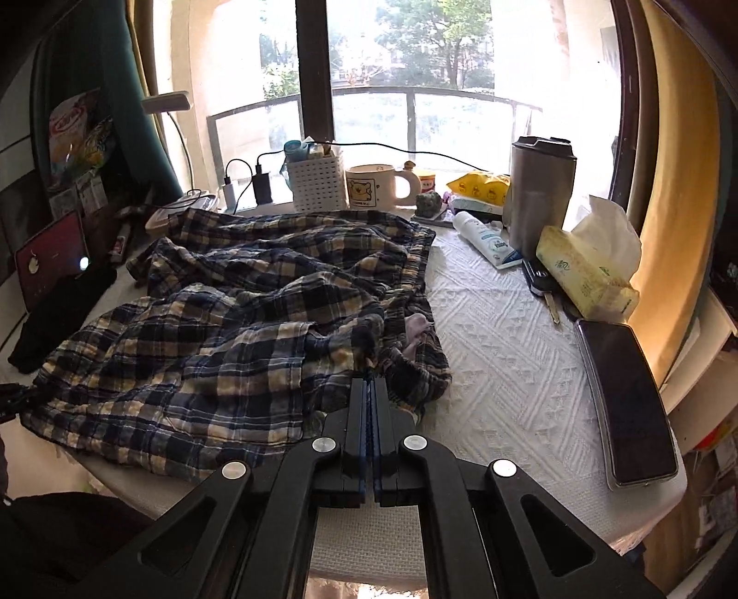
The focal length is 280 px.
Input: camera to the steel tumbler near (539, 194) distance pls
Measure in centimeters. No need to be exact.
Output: approximately 27 cm
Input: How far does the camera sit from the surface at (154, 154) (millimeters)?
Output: approximately 435 mm
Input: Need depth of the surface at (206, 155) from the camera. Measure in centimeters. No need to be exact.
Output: approximately 169 cm
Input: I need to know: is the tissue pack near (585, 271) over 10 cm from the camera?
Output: yes
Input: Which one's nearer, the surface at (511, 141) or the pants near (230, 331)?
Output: the pants near (230, 331)
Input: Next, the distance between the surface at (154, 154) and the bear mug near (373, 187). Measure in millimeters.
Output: approximately 521 mm
